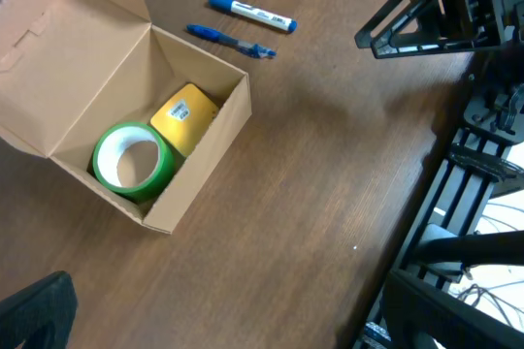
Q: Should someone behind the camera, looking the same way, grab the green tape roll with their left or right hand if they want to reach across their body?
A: right
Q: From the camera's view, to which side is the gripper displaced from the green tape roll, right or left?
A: right
